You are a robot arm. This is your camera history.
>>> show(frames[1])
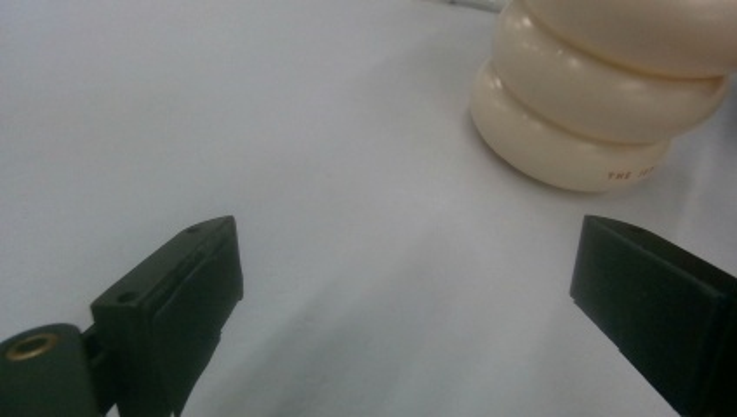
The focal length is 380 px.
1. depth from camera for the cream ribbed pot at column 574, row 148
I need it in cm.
Approximately 16.7 centimeters
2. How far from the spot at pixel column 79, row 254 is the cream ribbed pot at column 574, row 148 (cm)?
Approximately 20.6 centimeters
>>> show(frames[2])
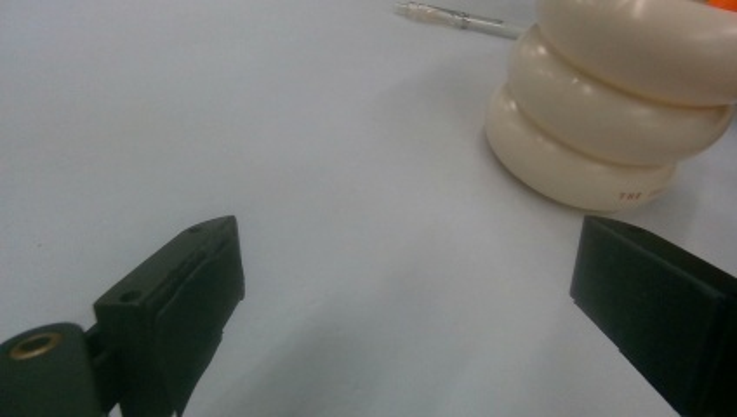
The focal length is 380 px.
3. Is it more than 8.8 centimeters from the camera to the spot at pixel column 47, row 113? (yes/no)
Yes
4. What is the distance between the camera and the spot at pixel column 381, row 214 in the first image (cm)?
Approximately 16.8 centimeters
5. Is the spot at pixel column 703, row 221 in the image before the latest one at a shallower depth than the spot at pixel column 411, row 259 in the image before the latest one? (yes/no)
No
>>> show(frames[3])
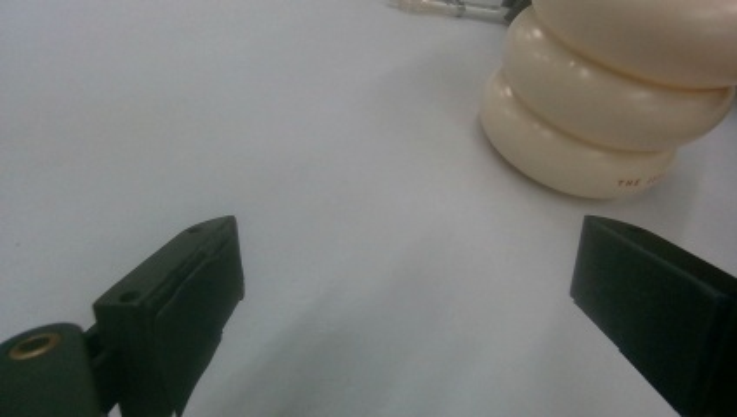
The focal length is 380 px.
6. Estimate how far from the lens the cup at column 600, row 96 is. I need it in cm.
Approximately 15.2 centimeters
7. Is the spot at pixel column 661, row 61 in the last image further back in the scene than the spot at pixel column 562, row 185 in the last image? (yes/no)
No
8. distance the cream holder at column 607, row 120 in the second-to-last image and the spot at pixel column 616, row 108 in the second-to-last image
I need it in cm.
Approximately 0.6 centimeters
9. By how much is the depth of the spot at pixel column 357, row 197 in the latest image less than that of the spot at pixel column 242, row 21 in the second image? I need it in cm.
10.2 centimeters
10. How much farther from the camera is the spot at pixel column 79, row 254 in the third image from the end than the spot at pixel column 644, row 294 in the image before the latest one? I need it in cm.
6.6 centimeters
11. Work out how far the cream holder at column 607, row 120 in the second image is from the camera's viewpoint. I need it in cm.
Approximately 15.8 centimeters
